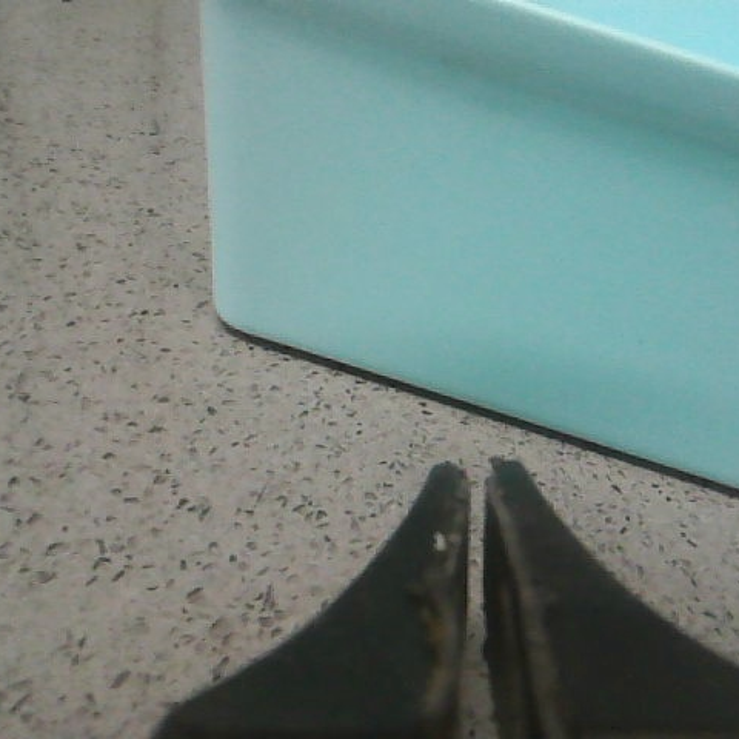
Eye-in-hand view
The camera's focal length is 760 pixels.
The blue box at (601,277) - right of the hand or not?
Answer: Yes
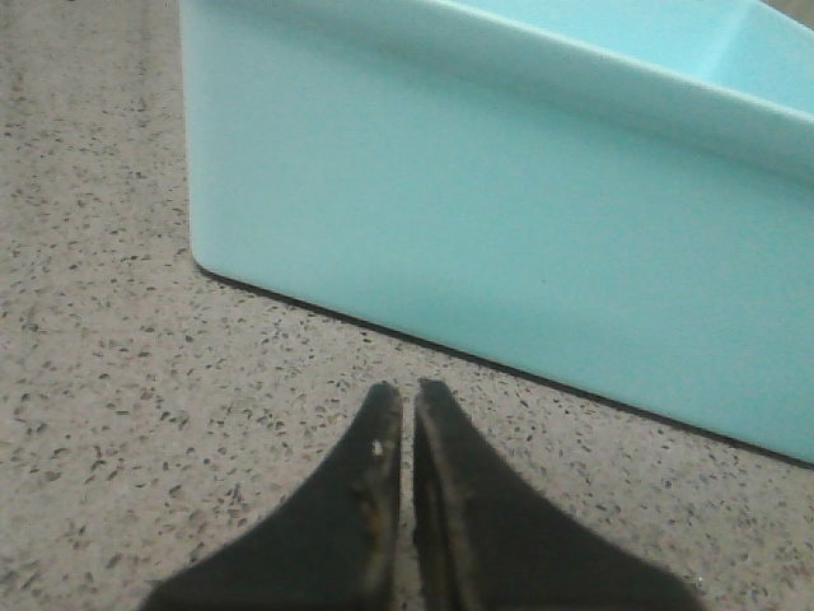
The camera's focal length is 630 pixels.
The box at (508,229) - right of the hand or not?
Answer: Yes
